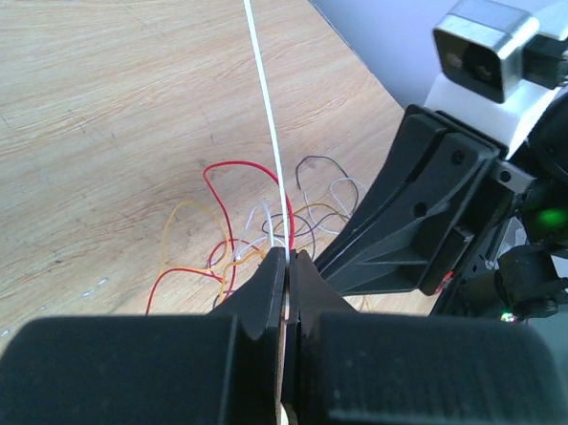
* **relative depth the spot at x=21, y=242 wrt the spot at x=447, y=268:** 10.3 centimeters
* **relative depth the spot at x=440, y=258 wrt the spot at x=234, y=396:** 18.5 centimeters
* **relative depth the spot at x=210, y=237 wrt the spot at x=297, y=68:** -21.2 centimeters
